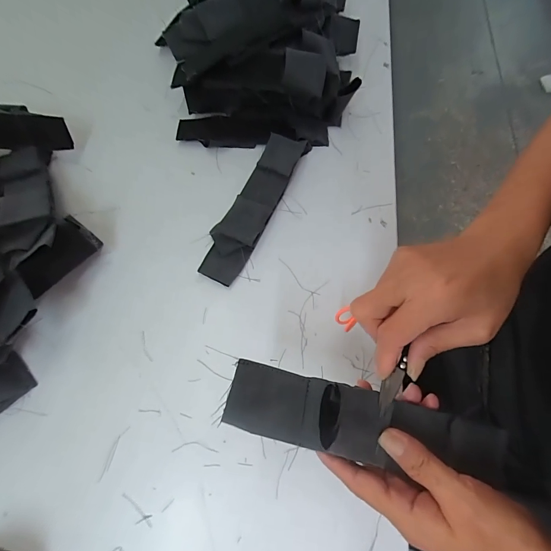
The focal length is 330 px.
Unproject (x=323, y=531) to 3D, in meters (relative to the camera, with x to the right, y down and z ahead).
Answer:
(0.042, 0.225, 0.290)

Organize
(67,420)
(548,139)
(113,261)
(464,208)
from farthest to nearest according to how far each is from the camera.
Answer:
(464,208), (113,261), (67,420), (548,139)

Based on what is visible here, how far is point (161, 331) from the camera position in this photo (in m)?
0.35

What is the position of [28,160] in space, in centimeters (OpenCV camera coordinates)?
(-29.7, -13.9, 39.8)

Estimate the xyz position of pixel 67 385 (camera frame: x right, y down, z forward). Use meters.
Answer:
(-0.211, 0.111, 0.335)

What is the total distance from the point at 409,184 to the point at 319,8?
3.369 ft

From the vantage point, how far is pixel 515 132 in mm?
1394

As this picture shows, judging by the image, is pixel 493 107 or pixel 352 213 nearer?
pixel 352 213

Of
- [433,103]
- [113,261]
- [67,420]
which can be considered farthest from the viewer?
[433,103]

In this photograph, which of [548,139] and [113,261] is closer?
[548,139]

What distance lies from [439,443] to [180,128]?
45.5 cm

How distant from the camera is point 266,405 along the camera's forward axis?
0.22 m

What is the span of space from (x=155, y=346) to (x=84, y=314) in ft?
0.29

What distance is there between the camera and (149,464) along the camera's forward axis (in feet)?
1.01

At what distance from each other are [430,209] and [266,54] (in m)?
1.07

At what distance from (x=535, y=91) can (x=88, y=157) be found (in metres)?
1.84

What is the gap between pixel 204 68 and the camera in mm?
399

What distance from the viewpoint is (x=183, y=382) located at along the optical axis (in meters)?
0.33

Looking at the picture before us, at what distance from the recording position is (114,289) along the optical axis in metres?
0.37

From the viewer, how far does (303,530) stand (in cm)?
29.1

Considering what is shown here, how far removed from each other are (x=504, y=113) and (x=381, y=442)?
1694mm

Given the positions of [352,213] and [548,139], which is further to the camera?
[352,213]

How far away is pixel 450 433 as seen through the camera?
22.4 centimetres
